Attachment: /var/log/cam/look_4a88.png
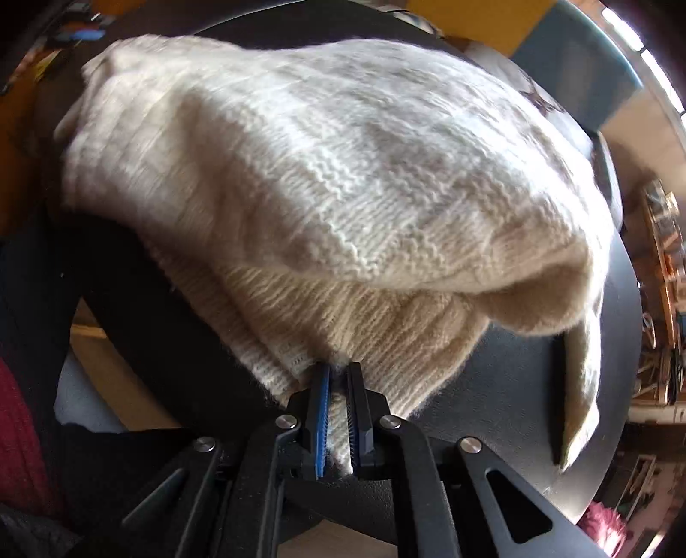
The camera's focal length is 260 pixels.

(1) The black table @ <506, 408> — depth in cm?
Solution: 15.2 cm
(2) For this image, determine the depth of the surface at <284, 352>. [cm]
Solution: 11.9 cm
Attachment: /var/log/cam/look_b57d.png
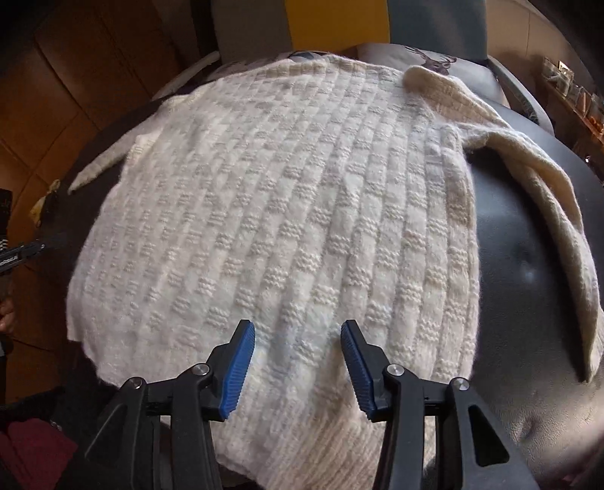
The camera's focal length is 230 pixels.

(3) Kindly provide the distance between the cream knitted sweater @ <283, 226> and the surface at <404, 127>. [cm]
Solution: 16.2 cm
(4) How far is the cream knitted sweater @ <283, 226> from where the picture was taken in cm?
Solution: 16.6 cm
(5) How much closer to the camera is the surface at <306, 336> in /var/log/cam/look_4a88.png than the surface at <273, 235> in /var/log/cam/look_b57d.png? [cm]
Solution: 4.9 cm
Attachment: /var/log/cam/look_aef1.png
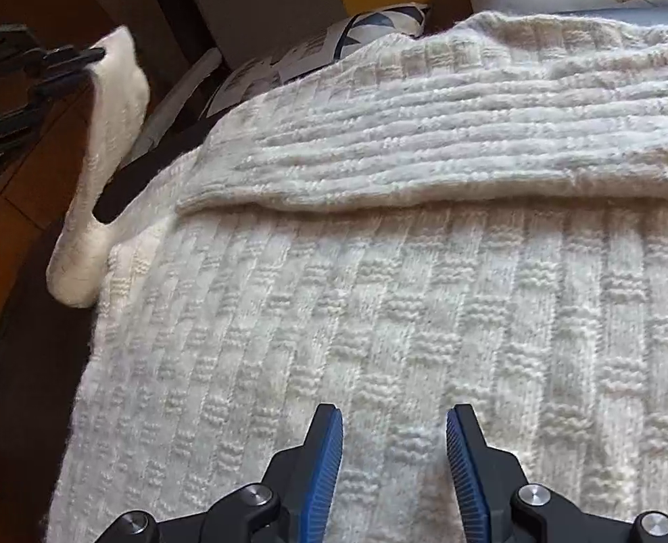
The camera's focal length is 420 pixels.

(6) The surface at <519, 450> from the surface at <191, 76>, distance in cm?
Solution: 106.2 cm
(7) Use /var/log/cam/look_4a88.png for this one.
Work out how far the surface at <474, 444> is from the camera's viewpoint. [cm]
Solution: 6.3 cm
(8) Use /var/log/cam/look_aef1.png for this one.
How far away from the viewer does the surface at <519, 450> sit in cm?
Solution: 10.7 cm
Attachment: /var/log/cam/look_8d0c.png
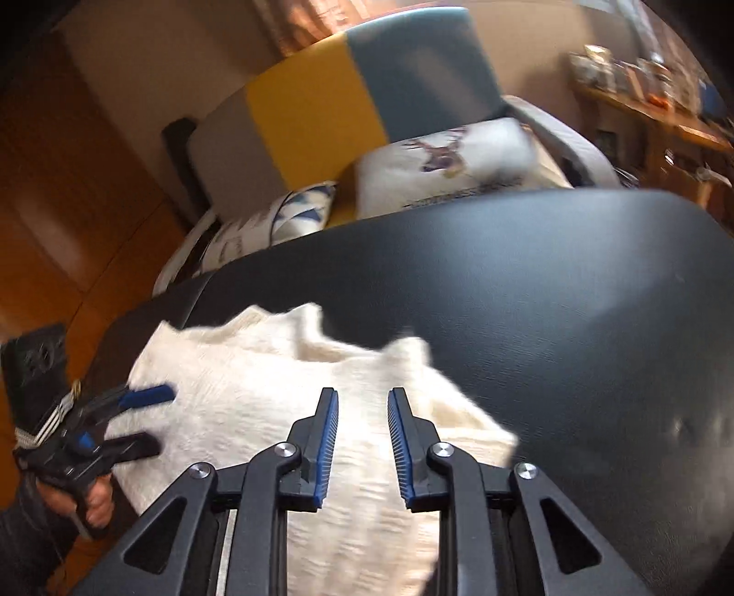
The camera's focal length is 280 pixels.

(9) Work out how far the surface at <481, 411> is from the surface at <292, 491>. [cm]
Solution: 16.5 cm
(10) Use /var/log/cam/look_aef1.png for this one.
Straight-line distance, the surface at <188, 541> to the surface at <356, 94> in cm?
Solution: 29.3 cm
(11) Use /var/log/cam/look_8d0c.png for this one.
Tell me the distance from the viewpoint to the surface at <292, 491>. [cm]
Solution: 6.4 cm
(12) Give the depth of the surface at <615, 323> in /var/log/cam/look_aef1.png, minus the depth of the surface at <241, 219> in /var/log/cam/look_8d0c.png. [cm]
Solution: -79.9 cm
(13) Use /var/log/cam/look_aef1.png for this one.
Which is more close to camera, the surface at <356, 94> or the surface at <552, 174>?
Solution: The surface at <552, 174>
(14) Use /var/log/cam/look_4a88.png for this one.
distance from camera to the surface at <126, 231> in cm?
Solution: 12.7 cm
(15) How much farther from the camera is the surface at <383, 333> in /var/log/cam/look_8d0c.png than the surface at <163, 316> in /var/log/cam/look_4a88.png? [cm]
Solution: 14.5 cm
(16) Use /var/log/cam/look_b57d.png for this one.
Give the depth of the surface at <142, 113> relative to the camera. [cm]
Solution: 49.8 cm
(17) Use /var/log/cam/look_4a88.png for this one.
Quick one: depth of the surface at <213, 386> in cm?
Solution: 12.2 cm
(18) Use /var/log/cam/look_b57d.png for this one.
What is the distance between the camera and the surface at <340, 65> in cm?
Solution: 26.9 cm
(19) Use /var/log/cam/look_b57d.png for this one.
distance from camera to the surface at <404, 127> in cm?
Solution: 18.6 cm
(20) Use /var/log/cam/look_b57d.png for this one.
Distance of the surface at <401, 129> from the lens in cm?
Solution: 18.5 cm
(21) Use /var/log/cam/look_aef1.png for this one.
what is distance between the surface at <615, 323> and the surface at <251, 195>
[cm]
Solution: 21.5 cm
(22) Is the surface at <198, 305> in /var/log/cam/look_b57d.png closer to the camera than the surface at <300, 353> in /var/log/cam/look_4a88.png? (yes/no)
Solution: No
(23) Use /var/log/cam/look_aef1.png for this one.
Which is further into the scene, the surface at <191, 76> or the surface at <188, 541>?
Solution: The surface at <191, 76>
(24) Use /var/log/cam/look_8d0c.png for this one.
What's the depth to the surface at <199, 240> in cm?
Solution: 92.9 cm
